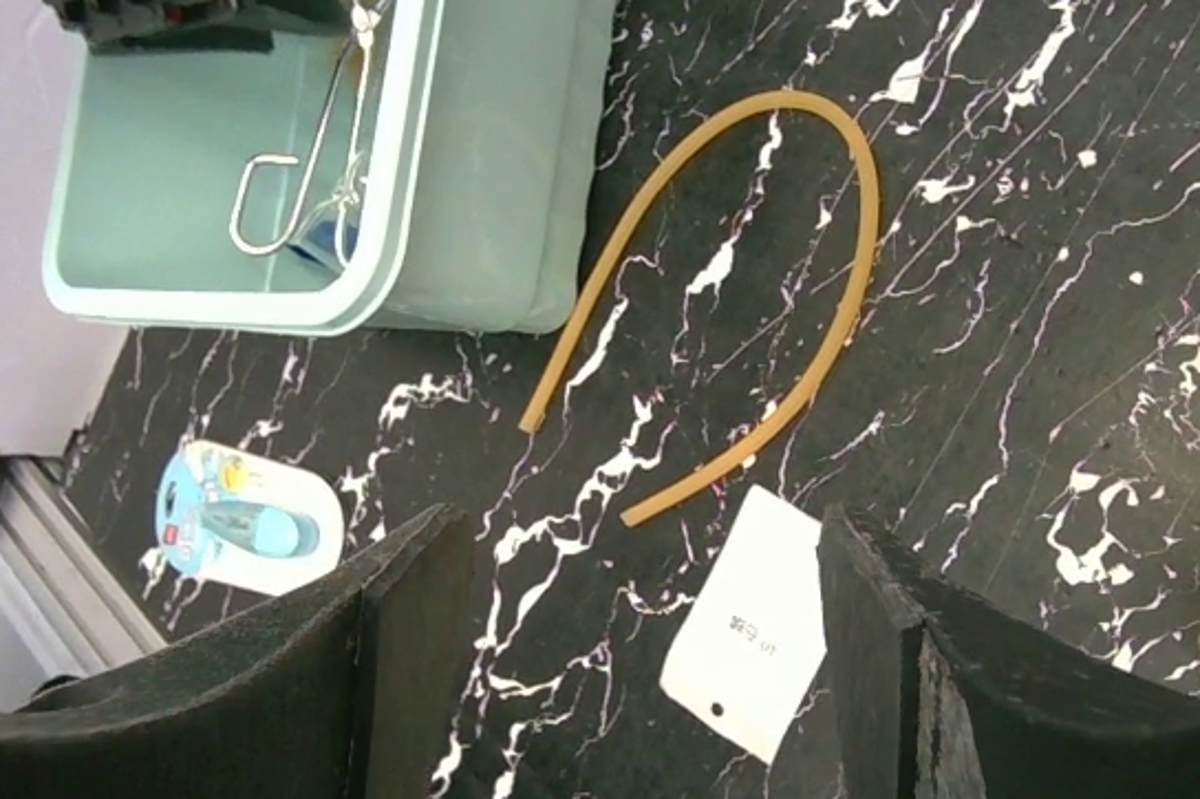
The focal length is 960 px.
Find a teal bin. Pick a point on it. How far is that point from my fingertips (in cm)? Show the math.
Where the fingertips would meet: at (639, 527), depth: about 14.9 cm
Teal bin: at (484, 107), depth: about 35.1 cm
Ahead = object depth - fingertip depth = 35.1 - 14.9 = 20.2 cm
Right of the fingertips: about -6.8 cm
Down from the fingertips: about -13.0 cm
Straight-line distance = sqrt(ahead^2 + right^2 + down^2) = sqrt(20.2^2 + (-6.8)^2 + (-13.0)^2) = 25.0 cm
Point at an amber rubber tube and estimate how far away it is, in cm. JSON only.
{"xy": [775, 100], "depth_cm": 41.2}
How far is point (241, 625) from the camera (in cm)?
9.5
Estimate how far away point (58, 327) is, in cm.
65.8
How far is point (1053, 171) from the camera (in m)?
0.353
